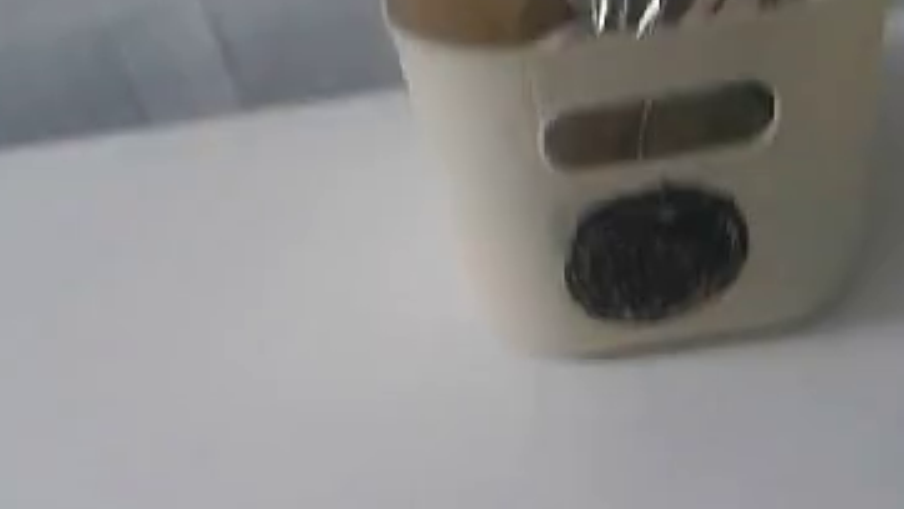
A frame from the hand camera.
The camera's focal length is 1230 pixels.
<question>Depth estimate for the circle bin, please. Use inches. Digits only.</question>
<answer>16.8</answer>
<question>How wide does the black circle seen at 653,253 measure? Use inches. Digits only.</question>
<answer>2.6</answer>
